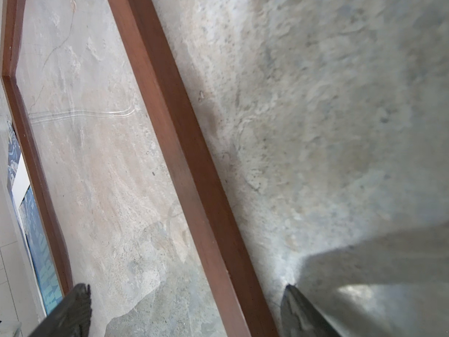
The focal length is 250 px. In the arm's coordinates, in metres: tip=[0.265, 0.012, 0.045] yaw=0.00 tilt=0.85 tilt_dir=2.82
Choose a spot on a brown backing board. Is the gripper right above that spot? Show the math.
Brown backing board: at (240, 301)
Going straight down, the gripper lands at: (224, 270)
Error right in the image ≈ 0.008 m
Error up in the image ≈ -0.010 m
Image right, in the arm's axes = (cos(yaw), sin(yaw)) = (cos(0.00), sin(0.00)) = (1.000, 0.000)
Image up, in the arm's axes = (-sin(yaw), cos(yaw)) = (0.000, 1.000)
Move = error right × image right + error up × image up = 0.008 × (1.000, 0.000) + (-0.010) × (0.000, 1.000) = (0.008, -0.010) m
Target = tip + move = (0.265, 0.012) + (0.008, -0.010) = (0.273, 0.002) m
Length of the move = √(0.008² + (-0.010)²) = 0.013 m
Lined up (within 0.02 m)? 0.013 < 0.02, so yes
